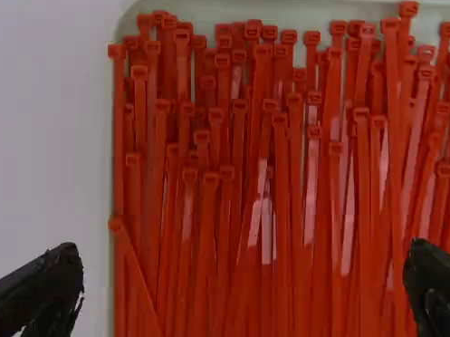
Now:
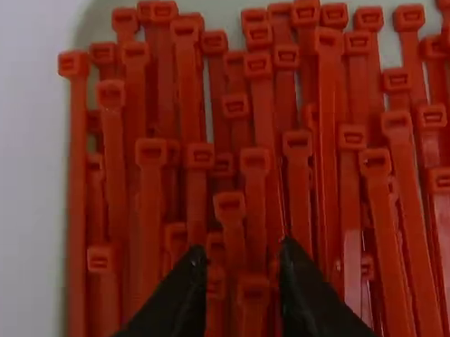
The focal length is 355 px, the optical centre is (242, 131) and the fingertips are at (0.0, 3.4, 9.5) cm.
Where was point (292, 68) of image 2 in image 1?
[242, 63]
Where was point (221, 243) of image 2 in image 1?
[196, 155]
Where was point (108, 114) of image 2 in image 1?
[138, 84]
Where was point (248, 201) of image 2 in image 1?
[211, 135]
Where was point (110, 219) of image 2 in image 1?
[137, 139]
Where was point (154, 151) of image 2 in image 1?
[163, 106]
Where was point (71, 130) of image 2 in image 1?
[114, 90]
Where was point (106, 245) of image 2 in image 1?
[135, 152]
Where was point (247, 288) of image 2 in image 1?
[208, 177]
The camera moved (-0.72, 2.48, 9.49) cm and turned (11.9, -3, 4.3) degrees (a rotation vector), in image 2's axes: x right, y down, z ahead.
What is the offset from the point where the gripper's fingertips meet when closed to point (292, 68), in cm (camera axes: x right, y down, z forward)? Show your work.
In image 1: (242, 63)
Lens distortion: small
Without the rotation = (242, 63) rotated by (-11.9, 3, -4.3) degrees = (258, 137)
Shift in y = 137 - 68 = 69 px
Pixels from centre = 137 - 131 = 6 px
Depth = (focal length * move down - pixels from centre * move ahead) / shift = (355 * 2.48 - 6 * 9.49) / 69 = (880.4 - 56.94) / 69 = 823.46 / 69 = 11.9 cm
Right of the camera = (x - centre x) * depth / focal length = (292 - 242) * 11.9 / 355 = 1.7 cm
Down from the camera = (y - centre y) * depth / focal length = (68 - 131) * 11.9 / 355 = -2.1 cm
From the fingertips = (right, down, depth) - fingertips = (1.7, -2.1, 11.9) - (0.0, 3.4, 9.5) = (1.7, -5.5, 2.4) cm
Would closing now pinch that exact spot? no
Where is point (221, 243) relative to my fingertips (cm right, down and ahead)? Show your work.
In image 1: (196, 155)
Lens distortion: small
Without the rotation = (196, 155) rotated by (-11.9, 3, -4.3) degrees = (218, 234)
Shift in y = 234 - 243 = -9 px, too small to triangulate
Estimated depth: about 10.9 cm
Right of the camera = (x - centre x) * depth / focal length = (221 - 242) * 10.9 / 355 = -0.6 cm
Down from the camera = (y - centre y) * depth / focal length = (243 - 131) * 10.9 / 355 = 3.4 cm
From the fingertips = (right, down, depth) - fingertips = (-0.6, 3.4, 10.9) - (0.0, 3.4, 9.5) = (-0.6, 0.0, 1.4) cm
Would closing now pinch that exact spot? maybe
